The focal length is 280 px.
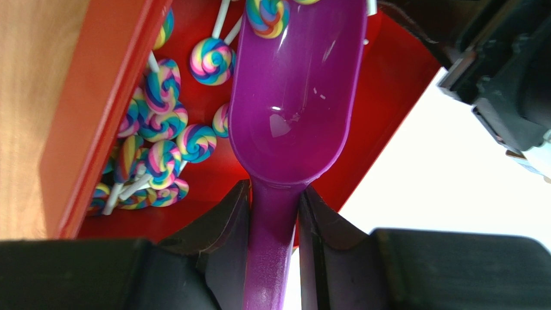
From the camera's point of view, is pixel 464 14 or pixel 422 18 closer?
pixel 464 14

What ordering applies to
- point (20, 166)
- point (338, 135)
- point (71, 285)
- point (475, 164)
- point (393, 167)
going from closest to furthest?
point (71, 285) < point (338, 135) < point (20, 166) < point (475, 164) < point (393, 167)

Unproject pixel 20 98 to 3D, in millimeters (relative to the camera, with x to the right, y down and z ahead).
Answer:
(-118, -26, 126)

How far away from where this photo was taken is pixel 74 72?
12.3 cm

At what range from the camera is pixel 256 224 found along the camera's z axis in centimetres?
12.0

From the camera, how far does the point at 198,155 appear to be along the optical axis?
0.198m

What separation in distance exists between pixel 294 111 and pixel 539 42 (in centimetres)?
11.1

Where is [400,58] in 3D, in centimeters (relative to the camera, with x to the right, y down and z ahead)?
(9.9, -7.6, 22.0)

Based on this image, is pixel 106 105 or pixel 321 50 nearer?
pixel 106 105

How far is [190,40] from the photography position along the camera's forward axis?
0.163 meters

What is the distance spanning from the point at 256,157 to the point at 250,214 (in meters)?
0.026

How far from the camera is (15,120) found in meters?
0.130

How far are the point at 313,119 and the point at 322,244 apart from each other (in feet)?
0.220

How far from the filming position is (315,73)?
0.122 metres

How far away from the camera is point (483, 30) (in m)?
0.128

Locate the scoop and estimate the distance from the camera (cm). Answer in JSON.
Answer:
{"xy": [294, 97], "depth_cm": 12.3}

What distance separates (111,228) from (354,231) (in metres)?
0.170

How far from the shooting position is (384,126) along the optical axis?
219 millimetres
